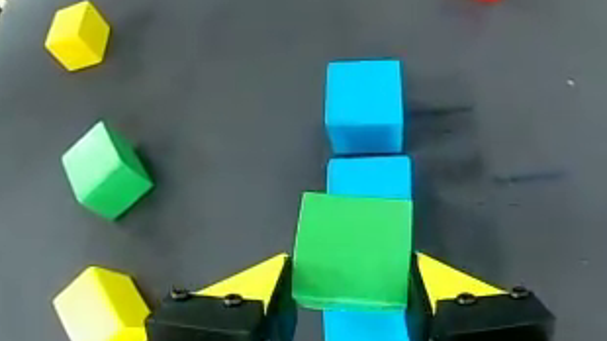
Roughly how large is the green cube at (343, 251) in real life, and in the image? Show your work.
True size ≈ 3.0 cm
Edge pixels: (292, 251), (412, 251)
Size in pixels = 412 - 292 = 120 px
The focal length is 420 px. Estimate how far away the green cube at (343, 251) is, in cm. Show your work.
Distance = focal length · true size / size in pixels = 420 · 3.0 / 120 = 10.5 cm
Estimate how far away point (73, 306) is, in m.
0.12
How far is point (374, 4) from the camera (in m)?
0.23
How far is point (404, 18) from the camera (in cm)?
22.0
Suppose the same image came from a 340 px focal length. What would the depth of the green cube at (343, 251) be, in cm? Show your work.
Distance = focal length · true size / size in pixels = 340 · 3.0 / 120 = 8.5 cm
